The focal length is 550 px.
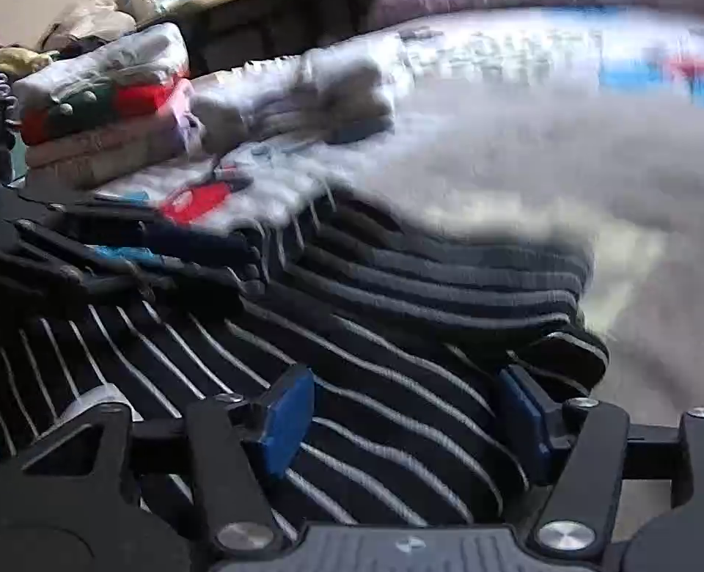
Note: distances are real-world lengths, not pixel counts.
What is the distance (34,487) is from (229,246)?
18.7 centimetres

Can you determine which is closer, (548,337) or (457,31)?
(548,337)

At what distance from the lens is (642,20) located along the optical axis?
79.3 centimetres

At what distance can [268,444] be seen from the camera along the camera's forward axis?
0.278 ft

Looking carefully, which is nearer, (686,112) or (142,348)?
(142,348)

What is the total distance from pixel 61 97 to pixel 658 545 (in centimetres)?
66.7

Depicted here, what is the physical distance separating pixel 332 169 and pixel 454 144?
0.10m

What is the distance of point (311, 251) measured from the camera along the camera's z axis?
0.23 m

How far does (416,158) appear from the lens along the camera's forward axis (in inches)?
15.50

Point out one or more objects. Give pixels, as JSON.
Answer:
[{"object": "garment", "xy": [412, 297]}]

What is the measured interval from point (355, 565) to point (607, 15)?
1107 millimetres

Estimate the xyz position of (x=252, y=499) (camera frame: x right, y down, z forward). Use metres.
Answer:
(-0.013, 0.027, 0.065)

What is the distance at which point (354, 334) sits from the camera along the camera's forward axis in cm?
16.9

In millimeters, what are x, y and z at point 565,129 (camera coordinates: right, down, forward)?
(160, -118, 379)

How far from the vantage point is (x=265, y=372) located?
17.6 centimetres

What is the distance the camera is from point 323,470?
12.6 cm

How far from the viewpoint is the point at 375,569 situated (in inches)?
2.09

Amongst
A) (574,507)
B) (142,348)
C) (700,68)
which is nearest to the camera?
(574,507)
